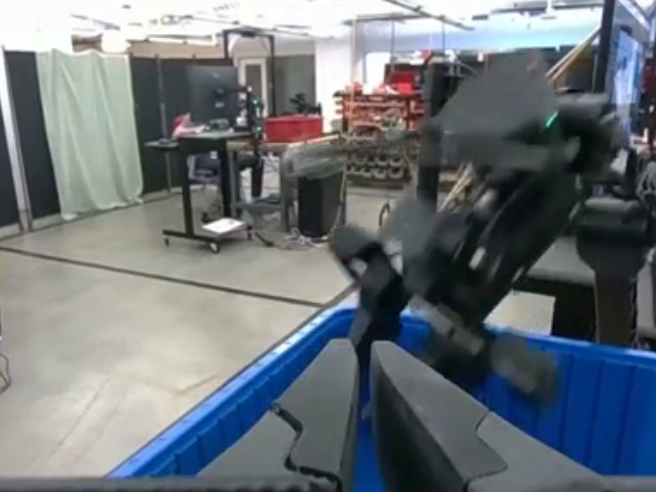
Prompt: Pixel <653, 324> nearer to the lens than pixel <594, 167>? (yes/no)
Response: no

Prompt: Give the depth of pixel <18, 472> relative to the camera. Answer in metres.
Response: 2.32 m

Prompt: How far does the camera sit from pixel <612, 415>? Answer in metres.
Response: 0.65 m

